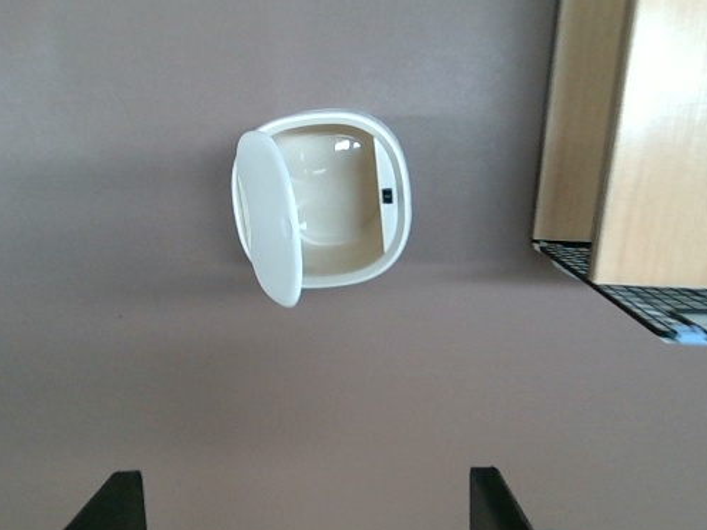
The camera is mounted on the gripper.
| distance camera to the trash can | 542mm. |
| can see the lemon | No. |
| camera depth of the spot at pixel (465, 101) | 520mm. |
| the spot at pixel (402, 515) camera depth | 630mm. |
